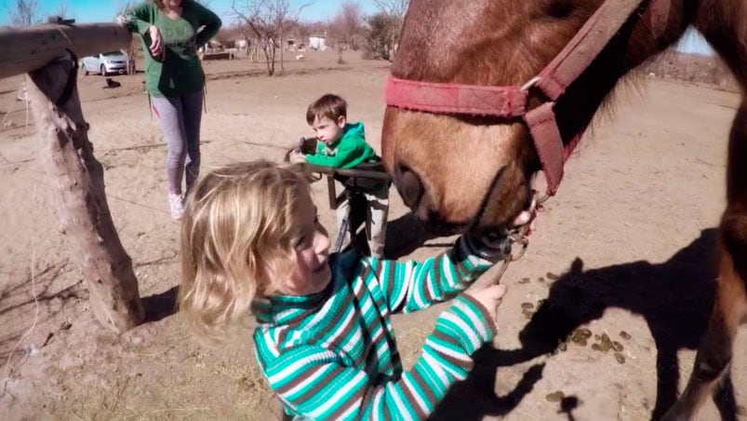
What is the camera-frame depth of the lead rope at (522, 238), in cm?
133.3
